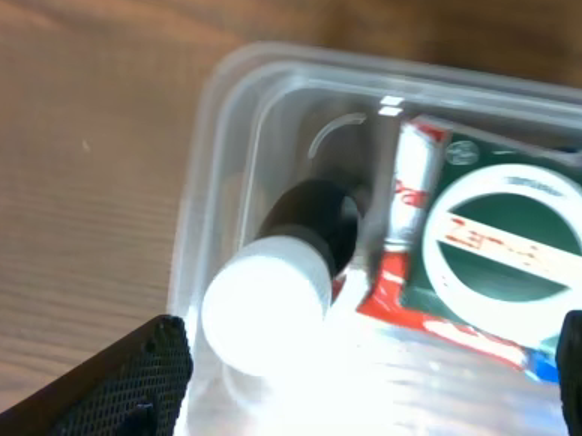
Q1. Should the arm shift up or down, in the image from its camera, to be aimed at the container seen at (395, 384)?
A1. Down

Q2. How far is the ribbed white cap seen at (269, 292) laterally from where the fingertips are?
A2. Left by 2 centimeters

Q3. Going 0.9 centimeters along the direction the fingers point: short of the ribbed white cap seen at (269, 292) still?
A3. Yes

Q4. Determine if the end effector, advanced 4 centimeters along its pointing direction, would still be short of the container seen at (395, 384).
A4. Yes

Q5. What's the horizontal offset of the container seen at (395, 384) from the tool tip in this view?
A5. Right by 2 centimeters

